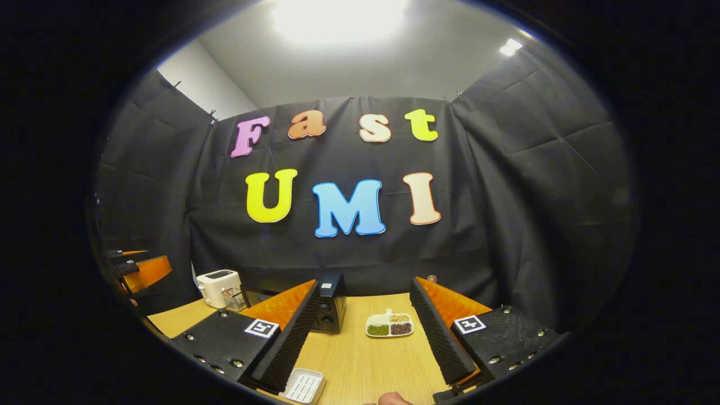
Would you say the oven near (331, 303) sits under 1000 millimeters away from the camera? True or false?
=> true
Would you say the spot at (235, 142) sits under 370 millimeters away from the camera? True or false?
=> false
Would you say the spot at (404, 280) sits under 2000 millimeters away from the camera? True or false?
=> true
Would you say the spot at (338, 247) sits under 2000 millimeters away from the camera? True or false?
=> true
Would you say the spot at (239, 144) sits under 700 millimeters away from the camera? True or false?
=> false
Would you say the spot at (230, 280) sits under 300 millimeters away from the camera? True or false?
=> false
